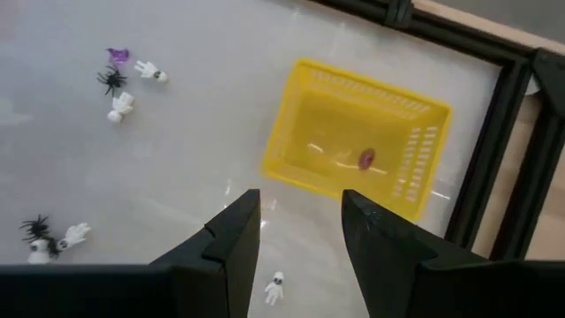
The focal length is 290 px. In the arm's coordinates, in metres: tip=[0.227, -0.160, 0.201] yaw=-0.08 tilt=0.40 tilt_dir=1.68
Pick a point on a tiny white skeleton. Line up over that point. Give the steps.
Tiny white skeleton: at (275, 284)
Going straight down, the gripper lands at: (306, 184)
Gap right in the picture: about -0.034 m
Gap up in the picture: about -0.113 m
Picture right, in the arm's axes = (cos(yaw), sin(yaw)) = (cos(-0.08), sin(-0.08)) = (0.997, -0.080)
Picture up, in the arm's axes = (-sin(yaw), cos(yaw)) = (0.080, 0.997)
Move = gap right * picture right + gap up * picture up = -0.034 * (0.997, -0.080) + (-0.113) * (0.080, 0.997) = (-0.043, -0.110) m
Target = tip + move = (0.227, -0.160) + (-0.043, -0.110) = (0.184, -0.270) m
Length of the move = sqrt((-0.043)^2 + (-0.110)^2) = 0.118 m
Lined up before moving (within 0.02 m)? 0.118 >= 0.02, so no
